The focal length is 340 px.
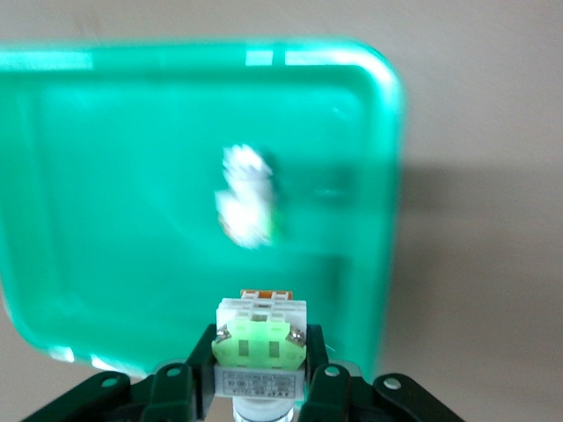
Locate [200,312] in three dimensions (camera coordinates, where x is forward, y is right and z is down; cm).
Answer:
(30.2, -7.5, 8.7)

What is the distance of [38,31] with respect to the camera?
26.1 cm

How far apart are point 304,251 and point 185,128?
0.129 meters

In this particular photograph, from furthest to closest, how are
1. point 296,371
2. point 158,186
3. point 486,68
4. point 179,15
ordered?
point 158,186, point 179,15, point 486,68, point 296,371

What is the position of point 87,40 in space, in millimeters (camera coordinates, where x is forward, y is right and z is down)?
(254, -148, -131)

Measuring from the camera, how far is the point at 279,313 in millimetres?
133

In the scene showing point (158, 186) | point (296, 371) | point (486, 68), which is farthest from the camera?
point (158, 186)

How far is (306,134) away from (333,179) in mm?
37

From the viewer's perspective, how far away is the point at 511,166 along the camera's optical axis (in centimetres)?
21.4

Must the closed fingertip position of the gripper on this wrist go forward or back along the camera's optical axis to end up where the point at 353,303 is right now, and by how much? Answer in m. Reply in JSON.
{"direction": "forward", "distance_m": 0.087}

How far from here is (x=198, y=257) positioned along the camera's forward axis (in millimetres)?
285

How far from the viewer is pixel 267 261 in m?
0.270

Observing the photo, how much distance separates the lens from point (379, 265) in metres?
0.228

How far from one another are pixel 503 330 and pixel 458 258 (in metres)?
0.064

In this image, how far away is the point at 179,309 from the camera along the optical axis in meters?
0.306

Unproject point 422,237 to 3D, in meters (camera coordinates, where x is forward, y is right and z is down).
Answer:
(0.240, 0.098, 0.016)

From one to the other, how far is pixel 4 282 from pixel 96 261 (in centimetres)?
7.9

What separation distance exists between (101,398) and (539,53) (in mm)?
266

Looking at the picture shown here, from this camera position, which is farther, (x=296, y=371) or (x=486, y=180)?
(x=486, y=180)

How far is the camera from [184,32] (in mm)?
235

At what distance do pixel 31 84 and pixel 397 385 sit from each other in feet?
1.082

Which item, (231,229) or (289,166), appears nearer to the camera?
(289,166)

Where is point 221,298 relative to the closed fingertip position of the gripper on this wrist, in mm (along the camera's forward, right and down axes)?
(127, -44, 9)

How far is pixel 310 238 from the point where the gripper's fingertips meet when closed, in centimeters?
10.6

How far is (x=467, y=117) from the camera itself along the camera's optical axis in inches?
8.34

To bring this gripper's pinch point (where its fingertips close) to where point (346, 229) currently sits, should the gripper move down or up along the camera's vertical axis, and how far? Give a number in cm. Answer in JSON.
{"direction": "up", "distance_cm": 5.2}
